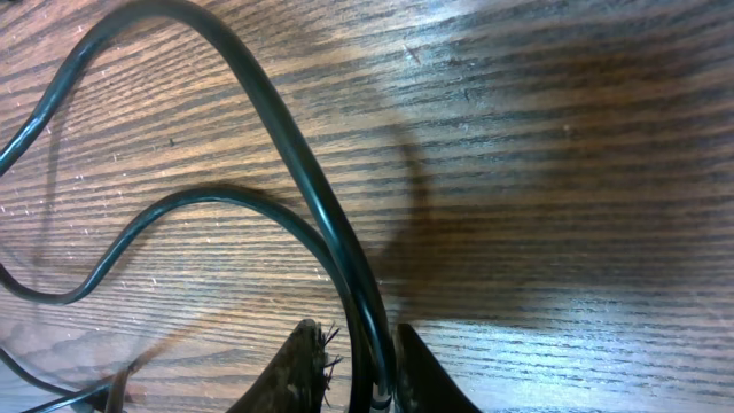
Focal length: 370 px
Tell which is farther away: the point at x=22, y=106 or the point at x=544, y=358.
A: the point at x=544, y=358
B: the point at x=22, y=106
B
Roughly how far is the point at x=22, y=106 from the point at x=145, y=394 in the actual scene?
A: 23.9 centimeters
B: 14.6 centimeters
B
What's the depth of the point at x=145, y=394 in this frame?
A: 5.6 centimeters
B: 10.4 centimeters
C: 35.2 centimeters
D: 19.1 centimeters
D
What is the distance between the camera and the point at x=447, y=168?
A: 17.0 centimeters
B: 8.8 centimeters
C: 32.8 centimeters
B
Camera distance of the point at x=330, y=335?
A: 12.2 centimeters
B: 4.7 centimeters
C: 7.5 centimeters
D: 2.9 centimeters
A
